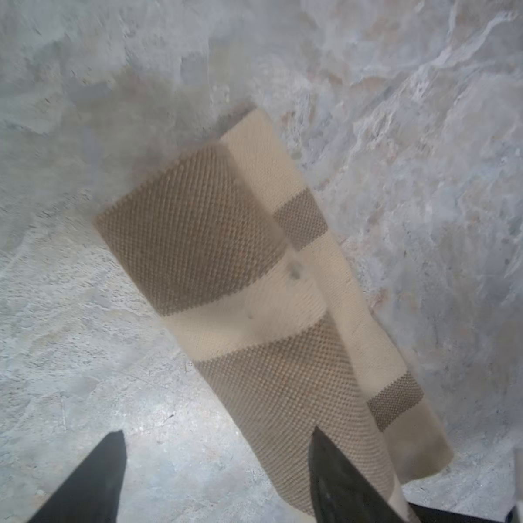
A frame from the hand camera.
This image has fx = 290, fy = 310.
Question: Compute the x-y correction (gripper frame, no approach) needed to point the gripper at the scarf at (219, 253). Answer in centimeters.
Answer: To center the scarf at (219, 253) on the tool axis, the gripper moves 0.1 centimeters to the left and 3.3 centimeters up.

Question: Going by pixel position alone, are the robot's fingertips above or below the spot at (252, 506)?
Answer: In the 2D image, the robot's fingertips are above the spot at (252, 506).

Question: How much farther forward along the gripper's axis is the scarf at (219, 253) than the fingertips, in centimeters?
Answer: Along where the gripper points, the separation between its tips and the scarf at (219, 253) is 6.3 centimeters.

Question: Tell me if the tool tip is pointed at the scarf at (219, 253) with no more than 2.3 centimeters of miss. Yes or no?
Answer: no

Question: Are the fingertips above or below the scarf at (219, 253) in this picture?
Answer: The fingertips appear below the scarf at (219, 253) in the picture.

